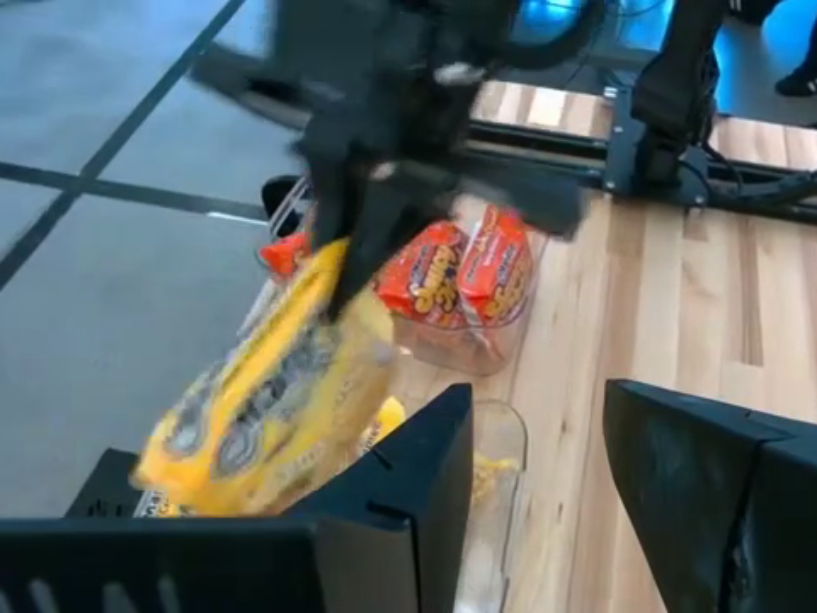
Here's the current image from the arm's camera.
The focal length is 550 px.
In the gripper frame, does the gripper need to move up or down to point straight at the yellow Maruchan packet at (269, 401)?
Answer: Down.
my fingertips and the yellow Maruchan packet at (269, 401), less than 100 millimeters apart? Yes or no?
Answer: No.
